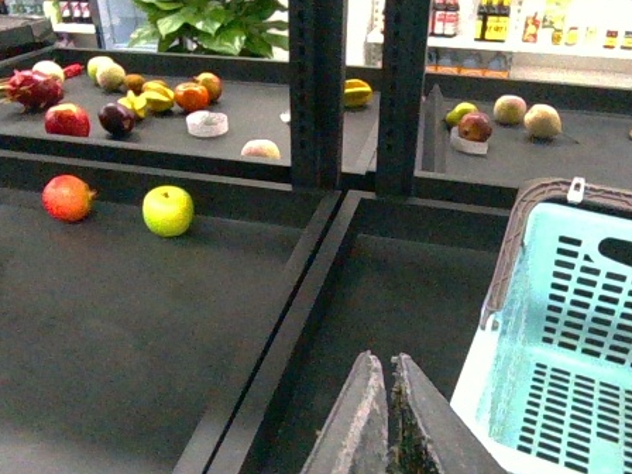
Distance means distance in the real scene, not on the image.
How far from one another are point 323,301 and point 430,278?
189mm

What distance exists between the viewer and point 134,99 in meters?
1.480

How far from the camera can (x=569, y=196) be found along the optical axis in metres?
0.444

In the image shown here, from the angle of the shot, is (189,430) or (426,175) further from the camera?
(426,175)

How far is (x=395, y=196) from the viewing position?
95.1cm

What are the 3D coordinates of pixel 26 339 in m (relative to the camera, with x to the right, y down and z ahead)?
(-0.376, 0.133, 0.734)

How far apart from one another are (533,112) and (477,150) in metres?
0.215

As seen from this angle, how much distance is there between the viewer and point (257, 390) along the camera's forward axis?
1.865ft

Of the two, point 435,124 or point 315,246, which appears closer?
point 315,246

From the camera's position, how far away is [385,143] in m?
0.921

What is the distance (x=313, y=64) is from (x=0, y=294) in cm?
57.2

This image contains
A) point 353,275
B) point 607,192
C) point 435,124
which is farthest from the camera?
point 435,124

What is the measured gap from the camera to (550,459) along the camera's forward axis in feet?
1.812

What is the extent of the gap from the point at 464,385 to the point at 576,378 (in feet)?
1.039

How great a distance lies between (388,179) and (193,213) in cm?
35.2

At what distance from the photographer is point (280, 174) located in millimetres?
1019

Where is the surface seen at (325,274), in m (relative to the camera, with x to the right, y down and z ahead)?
(0.013, 0.051, 0.760)

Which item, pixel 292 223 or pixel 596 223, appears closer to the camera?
pixel 596 223

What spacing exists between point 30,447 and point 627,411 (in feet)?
2.103

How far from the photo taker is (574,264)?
620 millimetres

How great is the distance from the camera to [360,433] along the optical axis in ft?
0.246

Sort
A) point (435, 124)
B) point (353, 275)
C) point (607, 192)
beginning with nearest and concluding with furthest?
point (607, 192) → point (353, 275) → point (435, 124)

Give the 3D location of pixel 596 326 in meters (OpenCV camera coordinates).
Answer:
(0.327, 0.104, 0.642)
